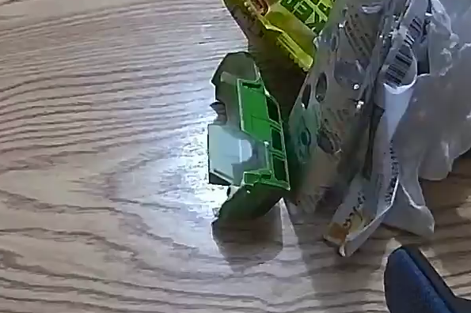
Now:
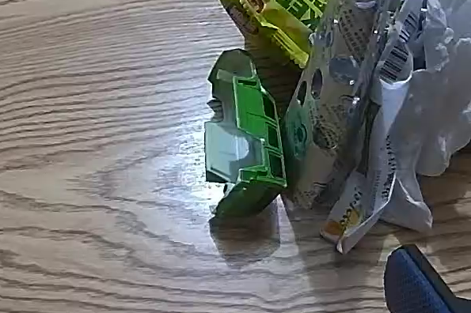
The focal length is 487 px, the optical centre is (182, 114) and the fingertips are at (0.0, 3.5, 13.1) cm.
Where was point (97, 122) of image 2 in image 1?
[101, 123]
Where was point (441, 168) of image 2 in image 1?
[443, 173]
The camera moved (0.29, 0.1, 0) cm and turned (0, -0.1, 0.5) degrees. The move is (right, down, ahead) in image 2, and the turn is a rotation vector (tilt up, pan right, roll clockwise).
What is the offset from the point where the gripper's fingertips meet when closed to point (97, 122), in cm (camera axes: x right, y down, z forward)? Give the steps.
Same point in image 1: (101, 123)
Lens distortion: small
Without the rotation = (101, 123) rotated by (0, 0.1, -0.5) degrees = (102, 124)
Disparity in x = 102 − 97 = 5 px, too small to triangulate
Estimated depth ≈ 24.7 cm
Right of the camera = (x − centre x) × depth ÷ focal length = (97 − 182) × 24.7 ÷ 487 = -4.3 cm
Down from the camera = (y − centre y) × depth ÷ focal length = (122 − 114) × 24.7 ÷ 487 = 0.4 cm
Offset = (right, down, depth) − fingertips = (-4.3, 0.4, 24.7) − (0.0, 3.5, 13.1) = (-4.3, -3.1, 11.6) cm
Would closing now pinch that exact spot? no
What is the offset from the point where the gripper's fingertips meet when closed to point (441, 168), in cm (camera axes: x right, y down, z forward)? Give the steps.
Same point in image 1: (443, 173)
Lens distortion: too large to triangulate
Estimated depth ≈ 18.7 cm
Right of the camera ≈ 11.1 cm
Down from the camera ≈ 2.3 cm
Offset = (right, down, depth) − fingertips = (11.1, 2.3, 18.7) − (0.0, 3.5, 13.1) = (11.1, -1.2, 5.6) cm
Would closing now pinch that exact spot? no
